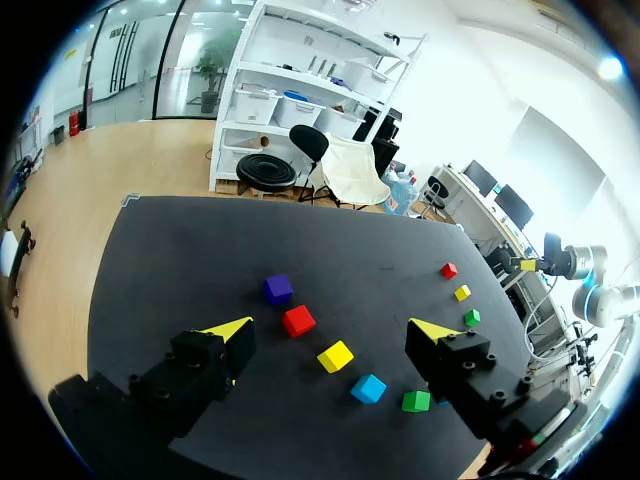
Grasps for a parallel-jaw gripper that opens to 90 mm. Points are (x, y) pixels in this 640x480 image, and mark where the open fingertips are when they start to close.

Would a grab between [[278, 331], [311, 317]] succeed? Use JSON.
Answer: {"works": true}

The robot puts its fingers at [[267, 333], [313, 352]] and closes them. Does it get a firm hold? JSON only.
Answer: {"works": false, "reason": "slips"}

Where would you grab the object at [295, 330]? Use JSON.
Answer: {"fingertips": [[286, 307], [306, 341]]}

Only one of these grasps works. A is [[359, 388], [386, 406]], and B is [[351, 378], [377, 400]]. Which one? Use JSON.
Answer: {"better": "B", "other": "finger_hits_object"}

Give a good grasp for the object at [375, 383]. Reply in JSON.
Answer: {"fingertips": [[341, 403], [384, 377]]}

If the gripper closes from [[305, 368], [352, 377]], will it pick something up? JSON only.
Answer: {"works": false, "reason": "slips"}

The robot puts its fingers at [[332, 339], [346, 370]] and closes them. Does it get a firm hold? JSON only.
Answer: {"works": true}

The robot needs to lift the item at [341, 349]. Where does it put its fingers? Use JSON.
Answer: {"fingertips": [[308, 352], [354, 363]]}

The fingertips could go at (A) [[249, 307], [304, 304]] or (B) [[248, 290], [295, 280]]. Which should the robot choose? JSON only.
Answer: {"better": "B", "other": "blocked"}

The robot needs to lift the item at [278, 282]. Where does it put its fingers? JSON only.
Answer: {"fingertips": [[259, 309], [290, 278]]}

